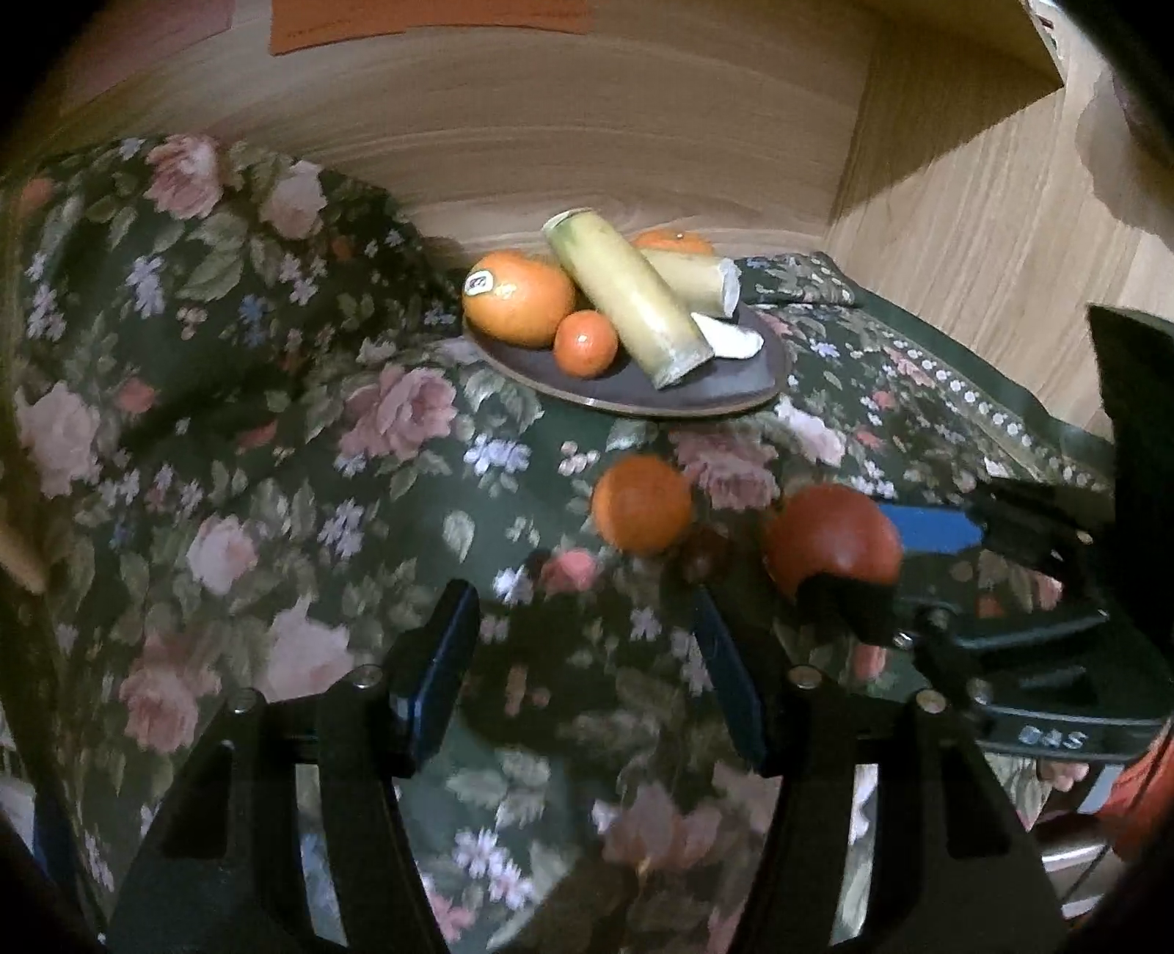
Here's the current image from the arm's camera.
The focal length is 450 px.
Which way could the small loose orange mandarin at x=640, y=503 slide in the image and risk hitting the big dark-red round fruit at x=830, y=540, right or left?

Right.

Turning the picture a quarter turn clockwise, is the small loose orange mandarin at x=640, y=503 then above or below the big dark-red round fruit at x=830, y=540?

Above.

